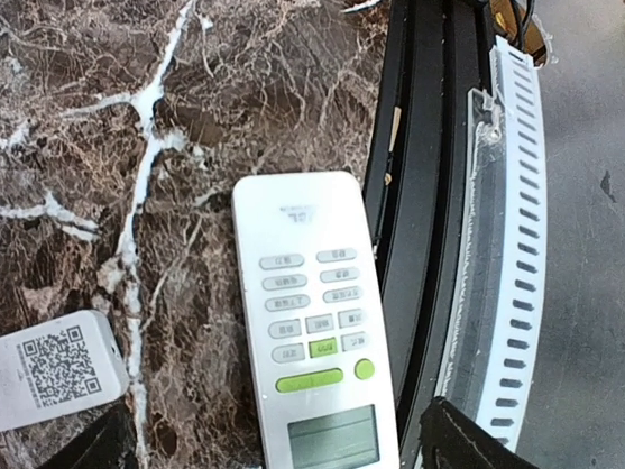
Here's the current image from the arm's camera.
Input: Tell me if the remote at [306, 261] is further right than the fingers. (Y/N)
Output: Y
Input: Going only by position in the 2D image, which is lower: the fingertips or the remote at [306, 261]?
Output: The fingertips are lower in the 2D image.
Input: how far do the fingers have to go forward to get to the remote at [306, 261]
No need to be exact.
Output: That'd be 7 cm.
